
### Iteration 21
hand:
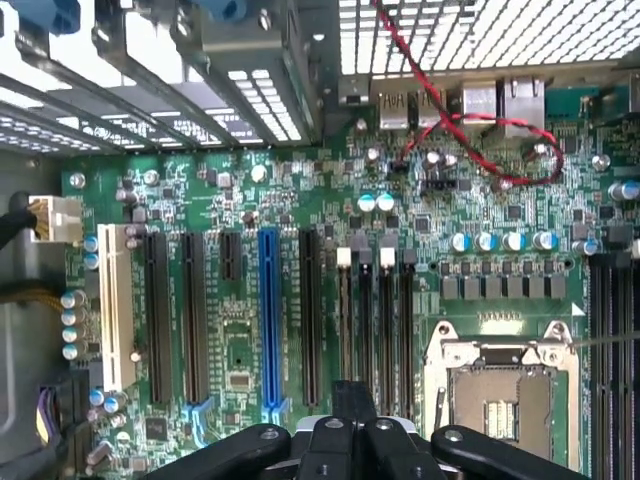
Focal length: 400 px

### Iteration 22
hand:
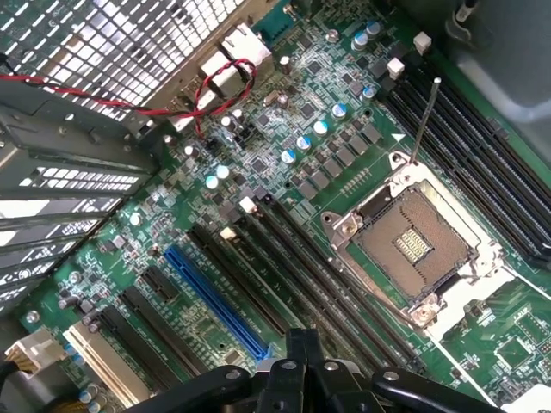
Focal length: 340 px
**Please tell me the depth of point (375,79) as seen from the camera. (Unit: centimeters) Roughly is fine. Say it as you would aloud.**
twenty-one centimetres

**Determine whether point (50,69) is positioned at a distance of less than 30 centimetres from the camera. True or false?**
true

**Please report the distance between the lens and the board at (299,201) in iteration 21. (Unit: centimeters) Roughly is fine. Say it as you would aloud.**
twenty-one centimetres

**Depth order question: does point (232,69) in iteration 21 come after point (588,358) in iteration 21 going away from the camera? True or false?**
false

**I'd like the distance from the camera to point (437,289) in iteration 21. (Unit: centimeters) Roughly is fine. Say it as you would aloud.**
twenty centimetres

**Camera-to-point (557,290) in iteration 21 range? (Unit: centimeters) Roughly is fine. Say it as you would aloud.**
nineteen centimetres

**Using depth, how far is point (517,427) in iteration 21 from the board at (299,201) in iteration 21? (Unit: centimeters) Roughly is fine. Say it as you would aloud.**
sixteen centimetres

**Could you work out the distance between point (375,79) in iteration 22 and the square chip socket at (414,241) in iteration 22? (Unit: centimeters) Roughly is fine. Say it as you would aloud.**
ten centimetres

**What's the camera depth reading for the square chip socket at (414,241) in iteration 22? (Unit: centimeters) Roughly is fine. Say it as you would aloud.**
twenty-one centimetres

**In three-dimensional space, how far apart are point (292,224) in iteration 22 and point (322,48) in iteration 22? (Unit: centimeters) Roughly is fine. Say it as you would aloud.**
eleven centimetres

